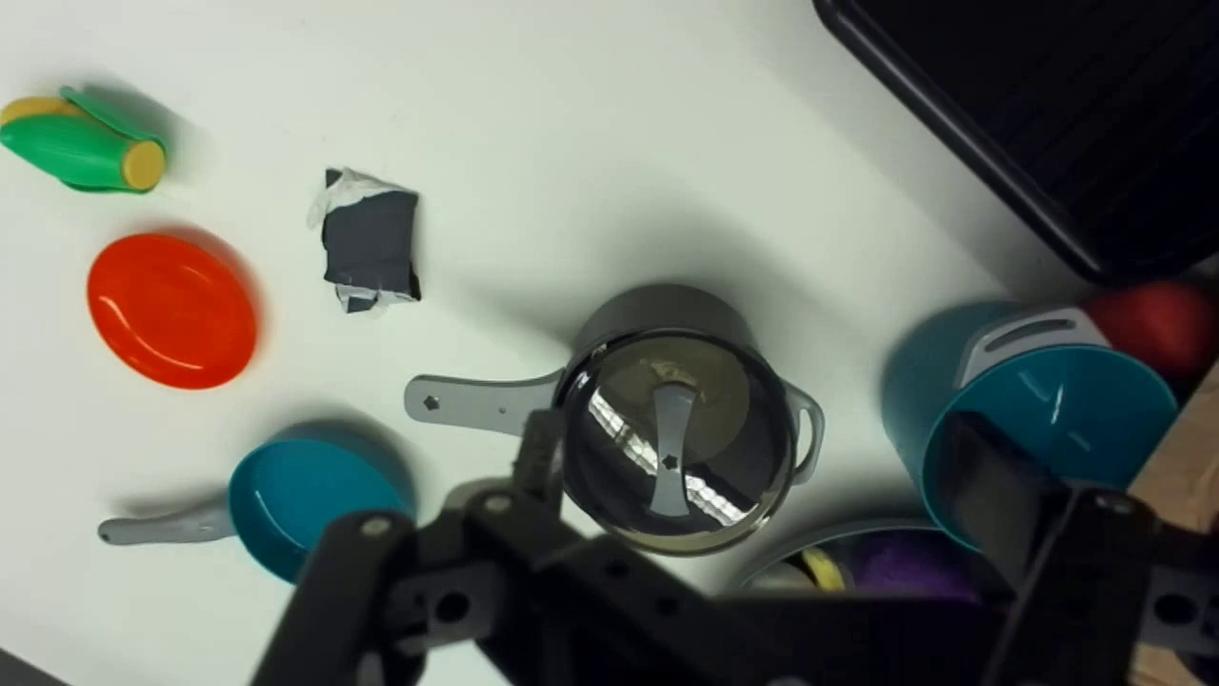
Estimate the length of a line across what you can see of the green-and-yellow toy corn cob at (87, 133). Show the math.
Actual size ≈ 4.6 cm
Edges: (59, 180), (107, 101)
Size in pixels = √((107 − 59)² + (180 − 101)²) = 92 px
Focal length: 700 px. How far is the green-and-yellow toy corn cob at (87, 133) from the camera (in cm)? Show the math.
Distance from the camera = focal length × actual size / size in pixels = 700 × 4.6 / 92 = 35.0 cm
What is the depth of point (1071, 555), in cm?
9.4
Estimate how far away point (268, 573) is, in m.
0.488
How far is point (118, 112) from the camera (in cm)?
35.9
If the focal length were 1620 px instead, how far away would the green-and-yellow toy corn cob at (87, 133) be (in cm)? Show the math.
Distance from the camera = focal length × actual size / size in pixels = 1620 × 4.6 / 92 = 81.0 cm
